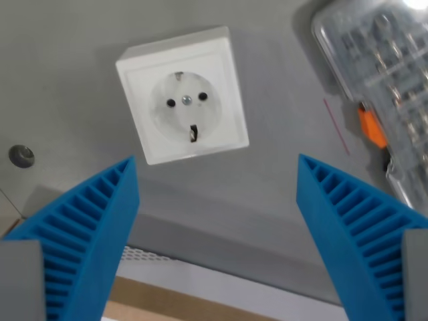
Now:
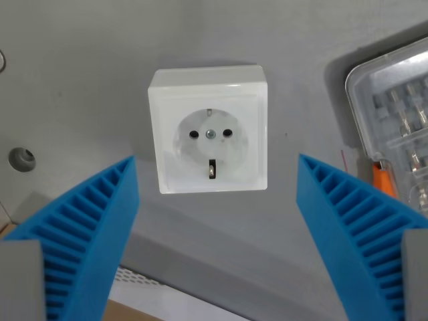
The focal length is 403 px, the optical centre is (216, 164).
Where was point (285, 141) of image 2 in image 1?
[266, 99]
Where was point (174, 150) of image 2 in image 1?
[152, 120]
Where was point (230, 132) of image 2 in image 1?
[205, 95]
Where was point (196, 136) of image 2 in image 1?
[174, 104]
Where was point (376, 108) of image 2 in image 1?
[347, 49]
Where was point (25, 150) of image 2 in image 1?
[24, 147]
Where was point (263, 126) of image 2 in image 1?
[232, 82]
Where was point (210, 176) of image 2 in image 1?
[191, 140]
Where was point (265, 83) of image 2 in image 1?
[227, 38]
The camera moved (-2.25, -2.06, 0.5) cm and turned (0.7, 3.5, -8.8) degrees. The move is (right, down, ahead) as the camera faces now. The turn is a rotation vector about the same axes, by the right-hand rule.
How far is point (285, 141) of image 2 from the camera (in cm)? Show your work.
In image 1: (266, 99)
Lens distortion: small
Without the rotation = (266, 99) rotated by (-0.7, -3.5, 8.8) degrees = (250, 111)
Parallax in x = 250 - 285 = -35 px
Pixels from centre = 250 - 216 = 34 px
Depth = (focal length * move right - pixels from centre * move ahead) / parallax = (403 * (-2.25) - 34 * 0.5) / (-35) = (-906.75 - 17) / (-35) = -923.75 / (-35) = 26.4 cm
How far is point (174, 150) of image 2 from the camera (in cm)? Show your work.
In image 1: (152, 120)
Lens distortion: small
Without the rotation = (152, 120) rotated by (-0.7, -3.5, 8.8) degrees = (134, 113)
Parallax in x = 134 - 174 = -40 px
Pixels from centre = 134 - 216 = -82 px
Depth = (focal length * move right - pixels from centre * move ahead) / parallax = (403 * (-2.25) - (-82) * 0.5) / (-40) = (-906.75 - (-41)) / (-40) = -865.75 / (-40) = 21.6 cm
